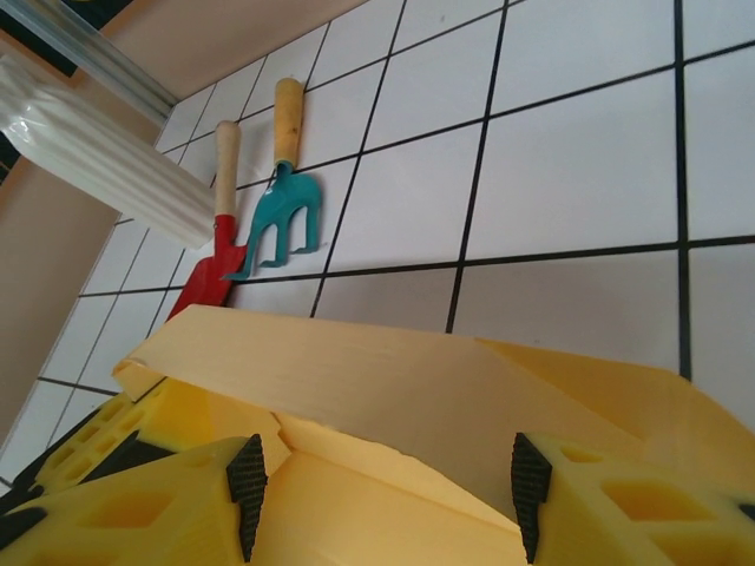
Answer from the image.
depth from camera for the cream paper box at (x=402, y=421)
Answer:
The distance between the camera and the cream paper box at (x=402, y=421) comes out to 11.2cm.
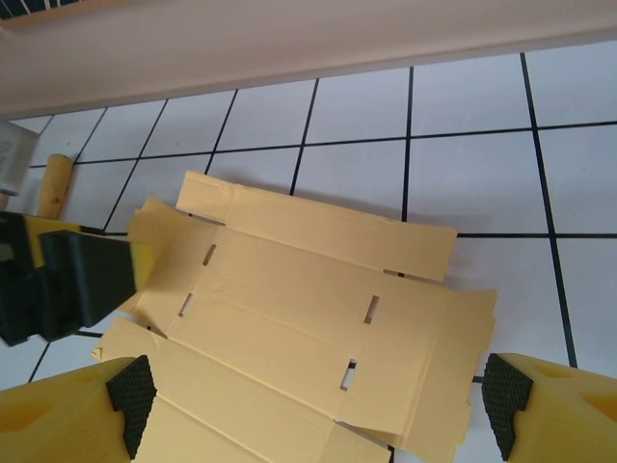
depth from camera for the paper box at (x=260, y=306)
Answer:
The distance between the camera and the paper box at (x=260, y=306) comes out to 29.2cm.
